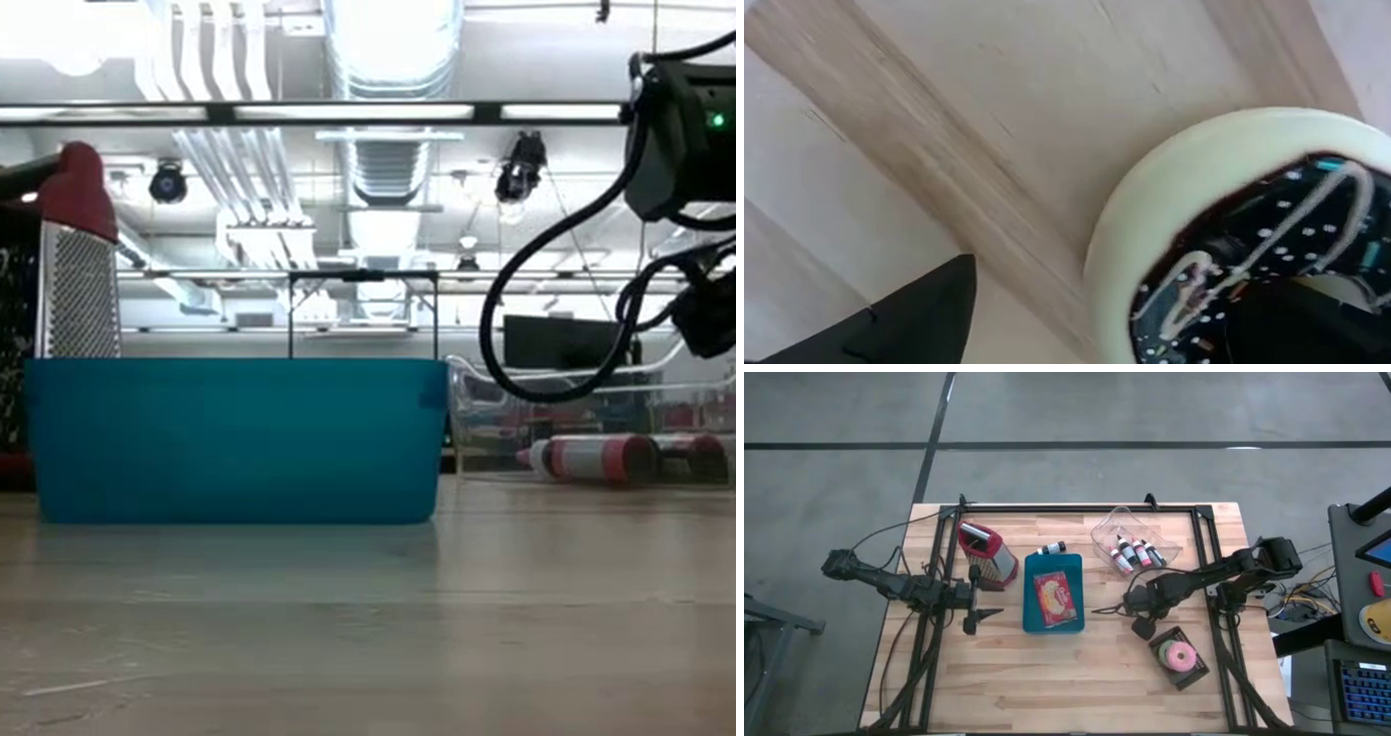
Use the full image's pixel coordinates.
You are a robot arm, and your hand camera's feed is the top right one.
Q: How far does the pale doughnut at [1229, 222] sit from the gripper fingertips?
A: Roughly 43 millimeters.
